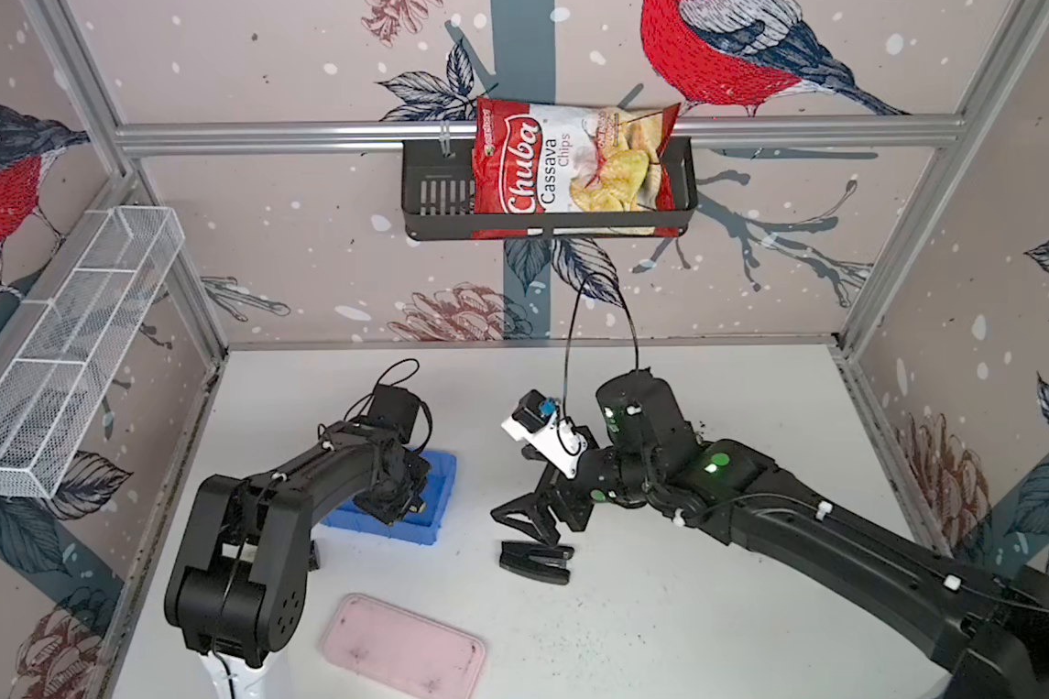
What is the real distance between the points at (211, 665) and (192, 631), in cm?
4.4
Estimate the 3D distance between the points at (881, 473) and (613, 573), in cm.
47.8
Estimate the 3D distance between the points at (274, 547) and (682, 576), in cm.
62.1
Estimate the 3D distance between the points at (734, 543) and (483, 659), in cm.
40.5
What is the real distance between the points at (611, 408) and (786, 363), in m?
0.738
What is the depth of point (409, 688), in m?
0.827
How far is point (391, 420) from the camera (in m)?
0.812
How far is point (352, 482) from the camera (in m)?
0.677
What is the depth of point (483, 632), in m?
0.891
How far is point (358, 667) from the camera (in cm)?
84.0
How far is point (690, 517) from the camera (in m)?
0.573
